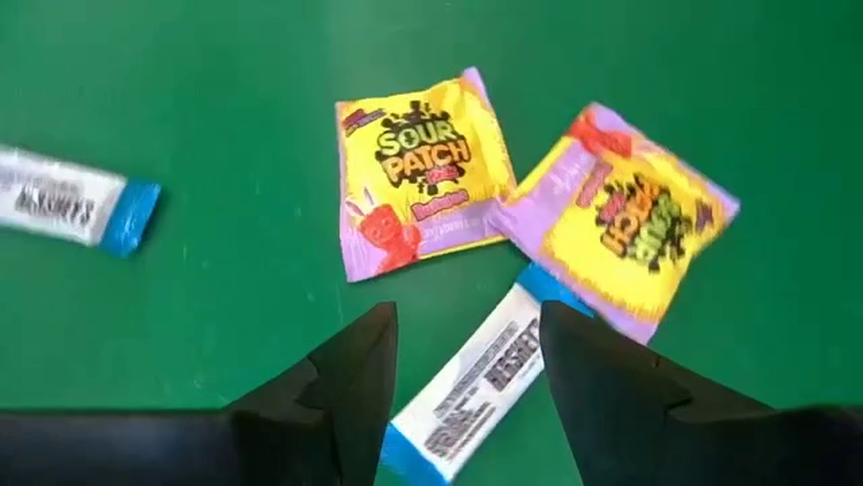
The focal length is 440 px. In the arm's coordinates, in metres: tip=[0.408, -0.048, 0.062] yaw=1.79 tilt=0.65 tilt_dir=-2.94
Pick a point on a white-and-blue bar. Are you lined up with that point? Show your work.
White-and-blue bar: at (473, 386)
Going straight down, the gripper lands at: (459, 344)
Error right in the picture ≈ 0.005 m
Error up in the picture ≈ -0.015 m
Picture right, in the arm's axes = (cos(yaw), sin(yaw)) = (cos(1.79), sin(1.79)) = (-0.217, 0.976)
Picture up, in the arm's axes = (-sin(yaw), cos(yaw)) = (-0.976, -0.217)
Move = error right · picture right + error up · picture up = 0.005 · (-0.217, 0.976) + (-0.015) · (-0.976, -0.217) = (0.014, 0.008) m
Target = tip + move = (0.408, -0.048) + (0.014, 0.008) = (0.422, -0.040) m
Distance to move = √(0.014² + 0.008²) = 0.016 m
Lined up (within 0.02 m)? 0.016 < 0.02, so yes
